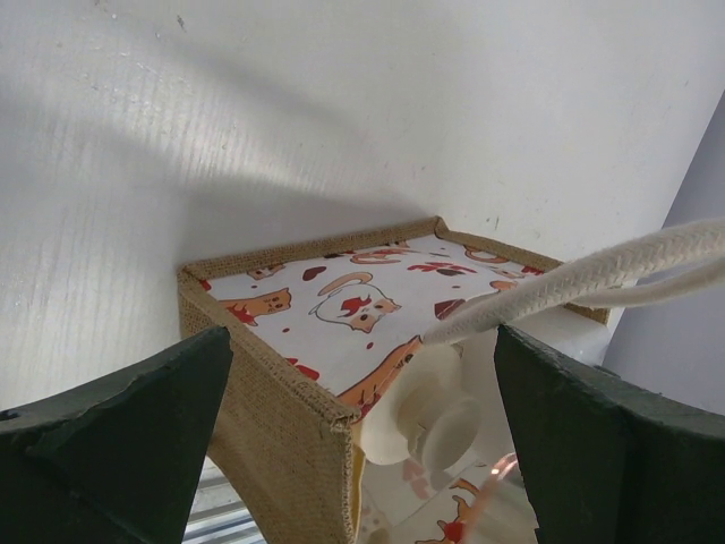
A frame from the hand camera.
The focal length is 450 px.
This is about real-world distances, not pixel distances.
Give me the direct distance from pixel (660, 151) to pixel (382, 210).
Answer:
Around 21.0 in.
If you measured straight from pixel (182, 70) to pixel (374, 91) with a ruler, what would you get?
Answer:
I'd say 4.9 in.
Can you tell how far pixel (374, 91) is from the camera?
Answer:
Around 11.5 in.
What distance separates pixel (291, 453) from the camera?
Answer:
It's roughly 7.7 in from the lens.
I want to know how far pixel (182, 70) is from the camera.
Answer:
I'd estimate 8.6 in.
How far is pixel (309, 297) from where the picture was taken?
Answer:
It's about 9.2 in away.
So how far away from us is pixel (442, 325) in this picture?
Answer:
I'd estimate 6.5 in.
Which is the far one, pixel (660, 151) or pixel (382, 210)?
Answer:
That would be pixel (660, 151).
